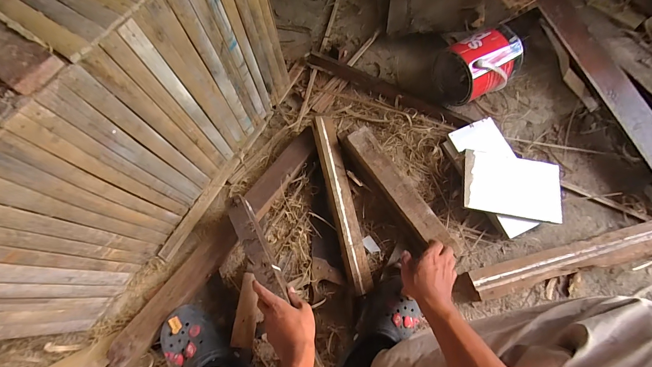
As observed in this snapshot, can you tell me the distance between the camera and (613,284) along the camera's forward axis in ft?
2.17

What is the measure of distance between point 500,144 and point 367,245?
0.42 m

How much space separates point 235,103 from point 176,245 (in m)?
0.36

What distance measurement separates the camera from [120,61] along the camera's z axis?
0.42m

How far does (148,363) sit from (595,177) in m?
1.15

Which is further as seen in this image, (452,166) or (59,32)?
(452,166)

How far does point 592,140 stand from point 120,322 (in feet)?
4.18

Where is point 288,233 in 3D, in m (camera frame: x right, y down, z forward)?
(-0.093, 0.125, 0.724)

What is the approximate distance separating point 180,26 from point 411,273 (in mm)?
572

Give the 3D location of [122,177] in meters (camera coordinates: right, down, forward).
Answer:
(-0.365, -0.011, 0.521)

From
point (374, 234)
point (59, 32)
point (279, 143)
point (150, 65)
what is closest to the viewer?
point (59, 32)

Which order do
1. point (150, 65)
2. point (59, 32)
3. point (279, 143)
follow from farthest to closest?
point (279, 143)
point (150, 65)
point (59, 32)

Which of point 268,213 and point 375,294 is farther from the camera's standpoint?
point 268,213

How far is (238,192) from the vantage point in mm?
742

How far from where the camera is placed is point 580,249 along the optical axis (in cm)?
64.0

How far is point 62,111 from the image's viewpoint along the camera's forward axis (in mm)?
391

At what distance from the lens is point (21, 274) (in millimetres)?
453

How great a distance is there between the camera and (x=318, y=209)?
73.4cm

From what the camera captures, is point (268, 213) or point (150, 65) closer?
point (150, 65)

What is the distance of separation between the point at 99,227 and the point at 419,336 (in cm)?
61.1

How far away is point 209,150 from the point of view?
68.3cm

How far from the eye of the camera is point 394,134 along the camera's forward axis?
0.78 metres

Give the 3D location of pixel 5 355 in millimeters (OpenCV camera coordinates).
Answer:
(-680, 364, 617)
